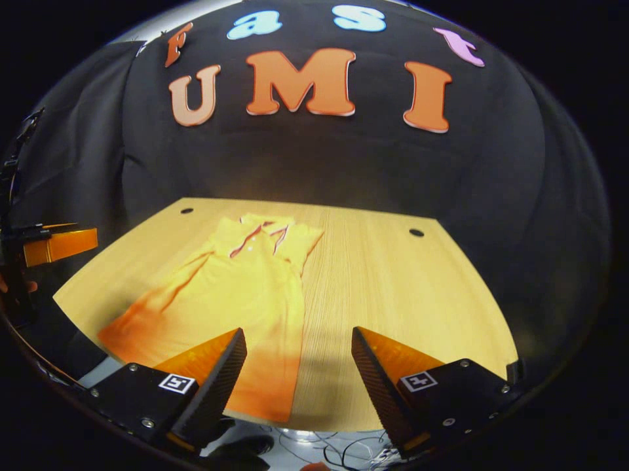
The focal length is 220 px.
- What distance separates point (x=353, y=180) from the camera?
- 27.2 in
- Checking: how far is point (x=271, y=352) from my camera right now?
- 9.7 in
- distance camera point (x=413, y=122)
- 20.2 in
- Could you estimate how far point (x=171, y=179) is from the camera?
- 28.7 in
- Checking: how far is point (x=325, y=357) from my camera right now?
- 9.7 in
- Is point (x=309, y=207) nearer than 70 in to the camera or not?
- yes
- Say the depth of point (x=239, y=222).
- 23.1 in
